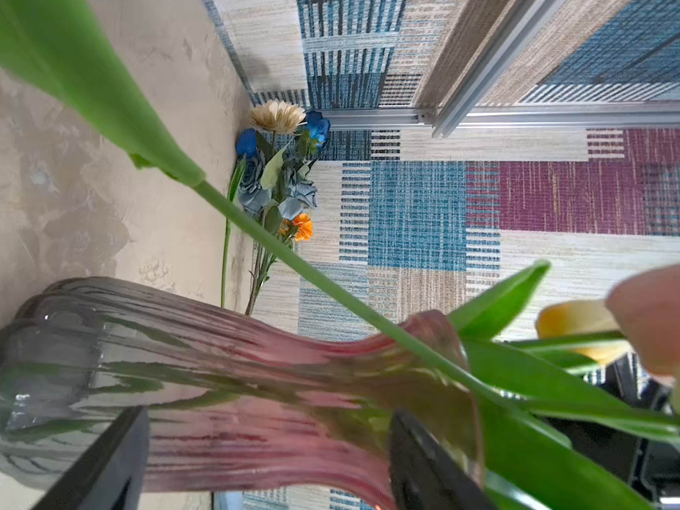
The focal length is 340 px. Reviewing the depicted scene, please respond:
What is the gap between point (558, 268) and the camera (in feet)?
2.507

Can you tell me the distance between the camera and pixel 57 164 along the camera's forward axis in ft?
0.550

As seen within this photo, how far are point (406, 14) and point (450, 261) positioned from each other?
44.6 cm

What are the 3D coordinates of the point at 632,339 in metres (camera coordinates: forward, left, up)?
(0.159, -0.107, -0.029)

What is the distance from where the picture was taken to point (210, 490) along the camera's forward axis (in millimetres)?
147

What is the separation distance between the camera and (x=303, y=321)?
753 mm

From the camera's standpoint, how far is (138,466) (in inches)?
3.07

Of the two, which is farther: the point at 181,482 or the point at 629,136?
the point at 629,136

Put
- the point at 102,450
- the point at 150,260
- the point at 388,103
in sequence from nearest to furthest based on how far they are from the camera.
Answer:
the point at 102,450 → the point at 150,260 → the point at 388,103

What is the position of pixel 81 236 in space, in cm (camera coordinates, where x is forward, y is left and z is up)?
(19.2, 16.9, 1.1)

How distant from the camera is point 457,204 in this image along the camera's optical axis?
0.768 metres

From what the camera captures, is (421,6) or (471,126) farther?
(471,126)

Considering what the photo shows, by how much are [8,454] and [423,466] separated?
0.175 metres

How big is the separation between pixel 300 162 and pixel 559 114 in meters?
0.523

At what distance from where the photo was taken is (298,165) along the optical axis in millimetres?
594

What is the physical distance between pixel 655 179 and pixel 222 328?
2.935ft

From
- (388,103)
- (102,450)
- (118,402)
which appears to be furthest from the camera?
(388,103)

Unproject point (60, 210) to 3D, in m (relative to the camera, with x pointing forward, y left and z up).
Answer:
(0.174, 0.168, 0.025)

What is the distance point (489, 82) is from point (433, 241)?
1.003 feet

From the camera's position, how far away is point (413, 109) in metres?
0.748

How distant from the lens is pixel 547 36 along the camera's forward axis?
21.00 inches

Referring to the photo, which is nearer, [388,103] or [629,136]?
[388,103]

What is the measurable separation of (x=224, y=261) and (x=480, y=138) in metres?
0.588
